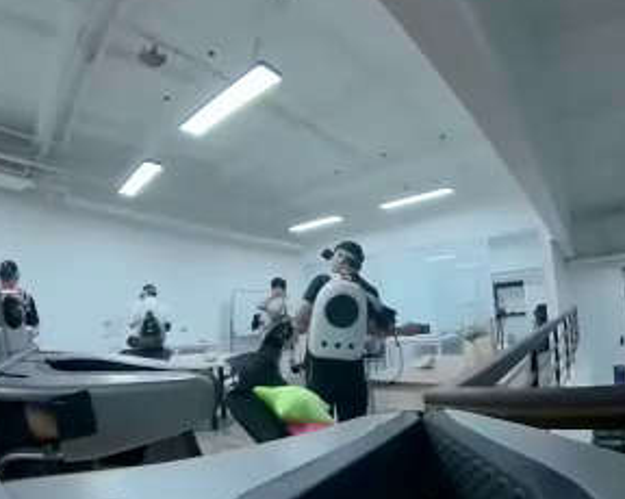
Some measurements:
- Quick one: how much further out is the surface at column 309, row 172 than the surface at column 367, row 66, in cm? Round it. Use a full sentence.
- The depth gap between the surface at column 367, row 66 and the farther surface at column 309, row 172 is 251 cm.
- Quick one: how much further out is the surface at column 126, row 213 than the surface at column 517, row 29, in cm? Round it. Use a full sentence.
- The depth gap between the surface at column 517, row 29 and the farther surface at column 126, row 213 is 325 cm.
- Quick one: how much further out is the surface at column 465, row 246 than the surface at column 419, row 29, in cm? Round it. Use a full sentence.
- The depth gap between the surface at column 419, row 29 and the farther surface at column 465, row 246 is 388 cm.
- what depth is the surface at column 574, row 185 at
(Unit: cm) Round it. Use a full sentence.
- Along the camera's viewing axis, the surface at column 574, row 185 is 429 cm out.
- What's the 3D distance the surface at column 574, row 185 to the surface at column 309, row 172, in cm? Round it. Use a full sentence.
- The 3D distance between the surface at column 574, row 185 and the surface at column 309, row 172 comes to 461 cm.
